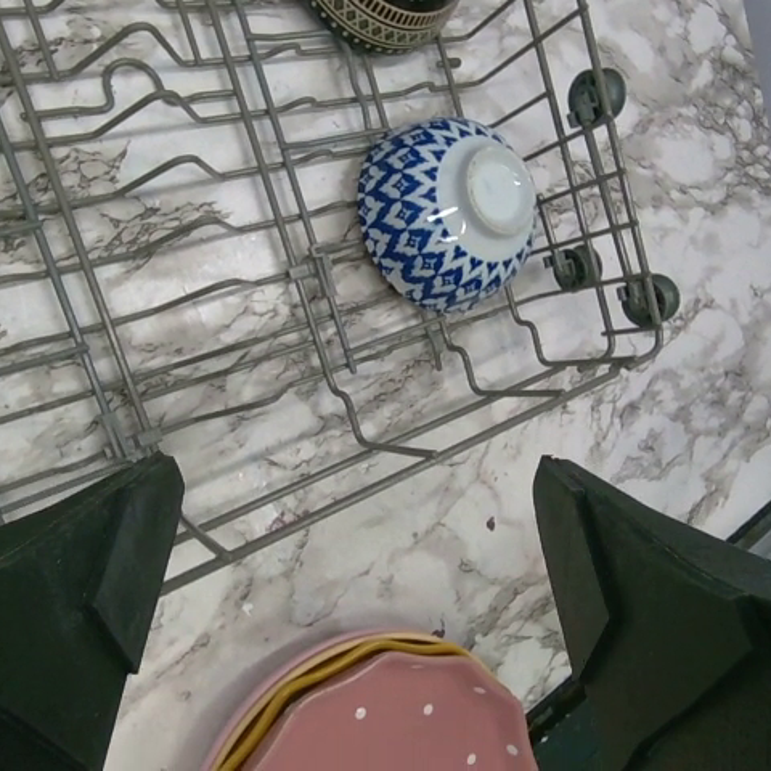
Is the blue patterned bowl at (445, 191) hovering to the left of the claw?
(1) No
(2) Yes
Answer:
(1) No
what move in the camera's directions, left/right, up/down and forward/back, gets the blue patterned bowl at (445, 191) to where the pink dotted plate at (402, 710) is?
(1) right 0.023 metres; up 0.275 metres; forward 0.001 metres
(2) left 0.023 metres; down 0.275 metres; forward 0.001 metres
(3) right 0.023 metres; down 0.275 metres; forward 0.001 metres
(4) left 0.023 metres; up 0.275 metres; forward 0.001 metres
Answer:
(2) left 0.023 metres; down 0.275 metres; forward 0.001 metres
